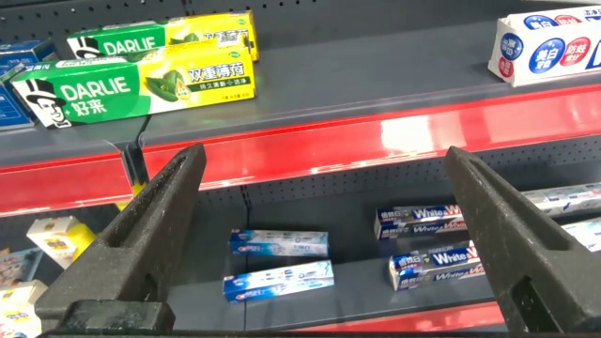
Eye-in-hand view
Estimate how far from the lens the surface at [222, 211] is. 26.4 inches
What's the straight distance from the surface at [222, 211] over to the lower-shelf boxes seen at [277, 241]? 6.1 inches
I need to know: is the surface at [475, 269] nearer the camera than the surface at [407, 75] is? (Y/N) N
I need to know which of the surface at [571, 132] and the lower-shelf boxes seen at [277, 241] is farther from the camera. the lower-shelf boxes seen at [277, 241]
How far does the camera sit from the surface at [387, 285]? 21.5 inches
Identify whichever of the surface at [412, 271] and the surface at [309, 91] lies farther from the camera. the surface at [412, 271]
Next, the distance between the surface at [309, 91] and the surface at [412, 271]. 15.0 inches
